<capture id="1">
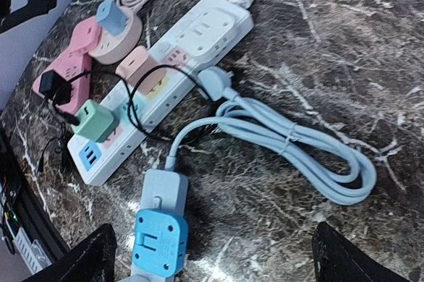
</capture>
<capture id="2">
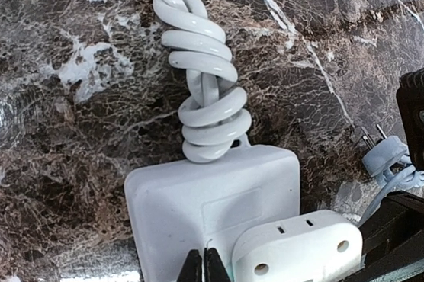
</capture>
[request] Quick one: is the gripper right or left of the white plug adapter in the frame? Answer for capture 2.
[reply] left
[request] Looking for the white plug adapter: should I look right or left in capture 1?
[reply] left
